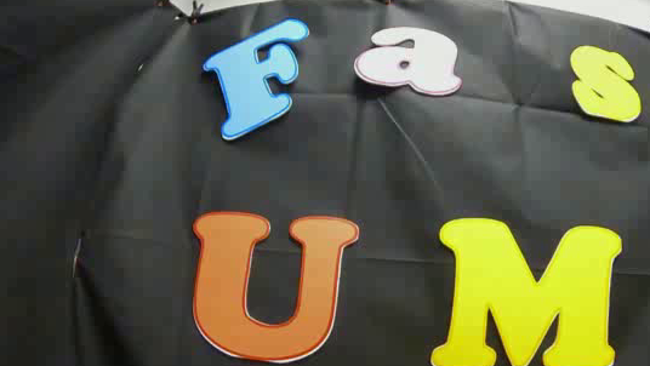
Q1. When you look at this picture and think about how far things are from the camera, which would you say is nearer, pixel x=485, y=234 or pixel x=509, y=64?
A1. pixel x=485, y=234

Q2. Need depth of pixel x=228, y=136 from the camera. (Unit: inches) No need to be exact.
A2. approximately 30 in

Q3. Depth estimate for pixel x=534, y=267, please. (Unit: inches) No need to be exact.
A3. approximately 20 in

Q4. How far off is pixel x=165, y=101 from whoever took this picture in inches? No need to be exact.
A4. approximately 33 in

